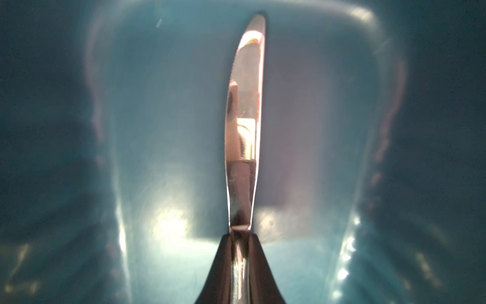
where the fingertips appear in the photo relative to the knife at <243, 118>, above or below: Below.
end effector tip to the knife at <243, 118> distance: 6.5 cm.
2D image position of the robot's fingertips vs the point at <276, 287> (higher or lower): Higher.
